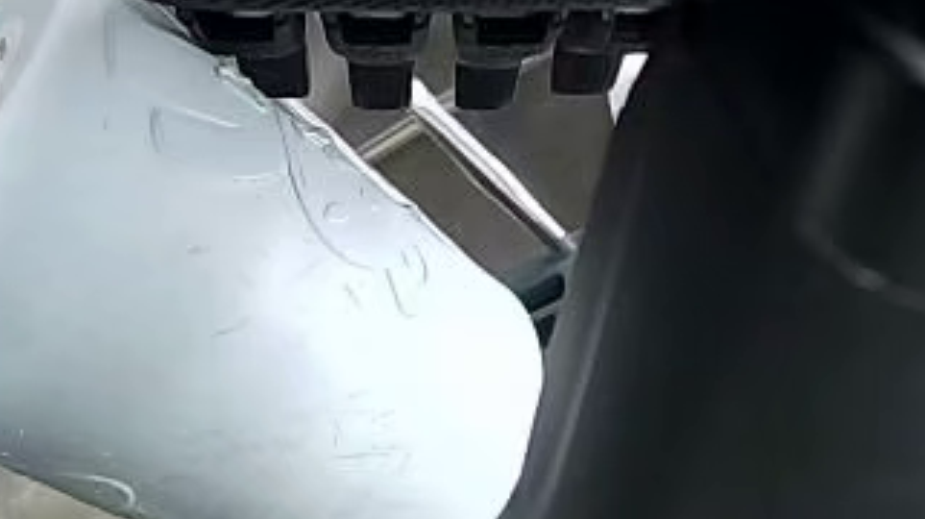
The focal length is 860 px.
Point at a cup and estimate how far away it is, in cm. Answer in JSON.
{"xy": [174, 312], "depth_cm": 11.6}
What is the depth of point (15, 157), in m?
0.105
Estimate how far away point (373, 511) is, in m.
0.140
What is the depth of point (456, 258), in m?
0.145
